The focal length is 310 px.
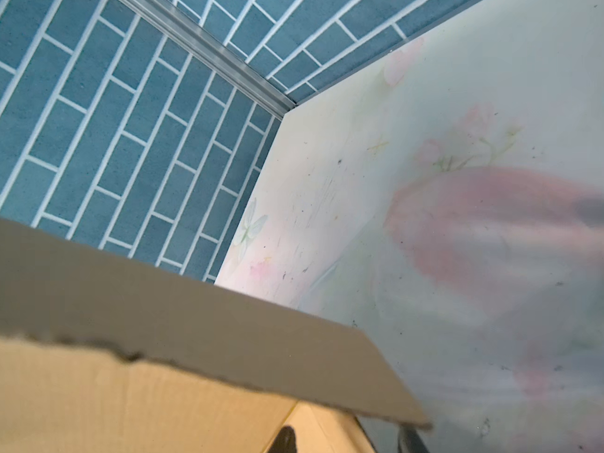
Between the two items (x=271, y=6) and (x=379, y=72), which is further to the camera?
(x=271, y=6)

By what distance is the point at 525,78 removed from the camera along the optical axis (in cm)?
19.4

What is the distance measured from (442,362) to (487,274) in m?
0.05

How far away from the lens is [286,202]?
0.44 meters

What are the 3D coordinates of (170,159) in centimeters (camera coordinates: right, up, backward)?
(-22.1, 10.4, -59.0)

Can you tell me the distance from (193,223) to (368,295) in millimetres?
454

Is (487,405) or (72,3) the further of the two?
(72,3)

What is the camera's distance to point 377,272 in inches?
9.21

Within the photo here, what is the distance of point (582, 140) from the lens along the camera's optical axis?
0.486ft

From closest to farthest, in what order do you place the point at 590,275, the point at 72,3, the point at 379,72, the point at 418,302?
the point at 590,275, the point at 418,302, the point at 379,72, the point at 72,3

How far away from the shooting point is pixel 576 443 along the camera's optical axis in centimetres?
10.1

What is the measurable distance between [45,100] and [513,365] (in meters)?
0.64

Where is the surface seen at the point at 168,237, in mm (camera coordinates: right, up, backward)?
(-229, -23, -592)

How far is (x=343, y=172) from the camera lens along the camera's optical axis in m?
0.34

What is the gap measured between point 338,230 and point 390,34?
249 millimetres

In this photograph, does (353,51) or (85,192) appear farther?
(85,192)

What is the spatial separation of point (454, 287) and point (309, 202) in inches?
9.15

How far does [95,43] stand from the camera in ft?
1.79

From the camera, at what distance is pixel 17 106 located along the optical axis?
0.51 m

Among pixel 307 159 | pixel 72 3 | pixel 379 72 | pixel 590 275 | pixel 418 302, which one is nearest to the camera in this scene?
pixel 590 275

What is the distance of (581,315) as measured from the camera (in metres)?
0.12

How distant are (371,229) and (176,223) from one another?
0.43 meters

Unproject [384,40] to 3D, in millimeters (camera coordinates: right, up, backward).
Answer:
(107, 214, -406)
